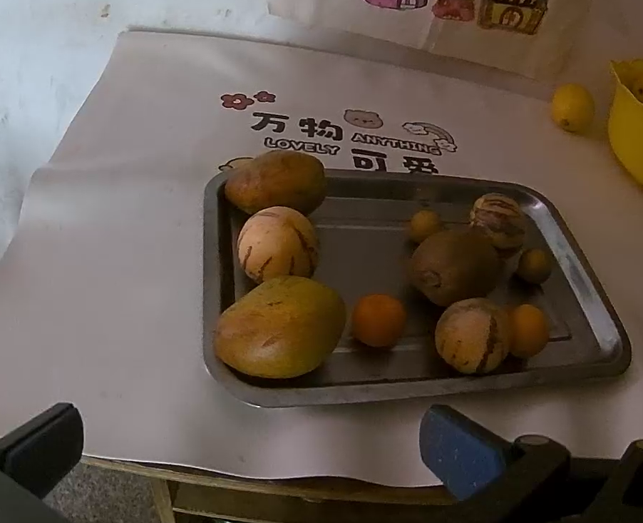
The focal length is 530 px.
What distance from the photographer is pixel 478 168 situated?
493 millimetres

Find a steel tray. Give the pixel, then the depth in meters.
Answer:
(593, 300), 0.380 meters

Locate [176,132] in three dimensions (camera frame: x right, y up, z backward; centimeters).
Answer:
(-12.8, 11.7, -45.1)

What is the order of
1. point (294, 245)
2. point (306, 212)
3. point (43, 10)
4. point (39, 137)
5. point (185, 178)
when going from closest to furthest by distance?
point (294, 245) → point (306, 212) → point (185, 178) → point (43, 10) → point (39, 137)

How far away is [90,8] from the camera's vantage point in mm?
552

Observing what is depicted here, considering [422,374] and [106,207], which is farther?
[106,207]

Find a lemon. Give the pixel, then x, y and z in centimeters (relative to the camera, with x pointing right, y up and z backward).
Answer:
(572, 108), at (30.5, 18.3, -56.6)

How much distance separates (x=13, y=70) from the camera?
0.607 m

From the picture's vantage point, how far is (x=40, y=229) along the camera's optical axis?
1.137 feet

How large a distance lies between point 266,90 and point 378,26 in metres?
0.162

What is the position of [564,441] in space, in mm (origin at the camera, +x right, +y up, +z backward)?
(161, -113, -303)

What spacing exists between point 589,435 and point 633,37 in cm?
52.2

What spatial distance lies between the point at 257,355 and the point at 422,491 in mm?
121

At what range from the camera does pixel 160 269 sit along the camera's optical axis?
0.342 m

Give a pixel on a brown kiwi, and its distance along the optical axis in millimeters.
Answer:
(455,266), 331 millimeters

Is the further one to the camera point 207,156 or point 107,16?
point 107,16

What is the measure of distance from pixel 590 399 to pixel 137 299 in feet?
1.036

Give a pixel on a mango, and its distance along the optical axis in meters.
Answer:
(279, 329), 0.270 meters

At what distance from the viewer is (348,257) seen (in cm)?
37.8

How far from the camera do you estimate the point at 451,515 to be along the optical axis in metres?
0.071

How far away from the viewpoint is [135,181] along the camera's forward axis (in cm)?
39.5
